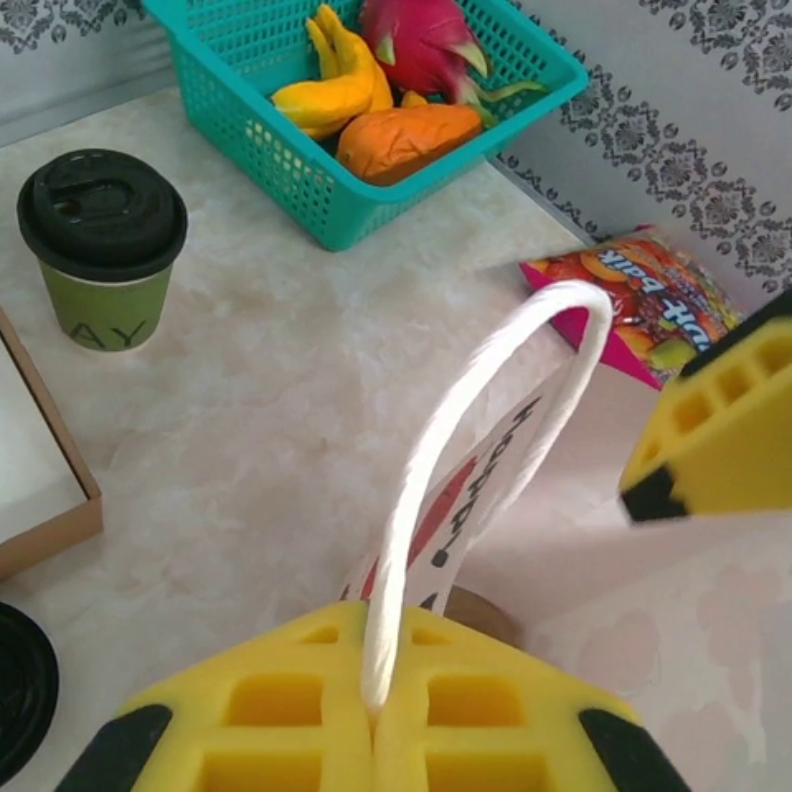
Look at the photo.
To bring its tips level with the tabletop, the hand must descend 306 millimetres.
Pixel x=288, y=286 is 0 millimetres above the tabletop.
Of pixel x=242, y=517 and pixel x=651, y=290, pixel x=651, y=290 is higher.
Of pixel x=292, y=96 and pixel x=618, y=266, pixel x=292, y=96 is higher.
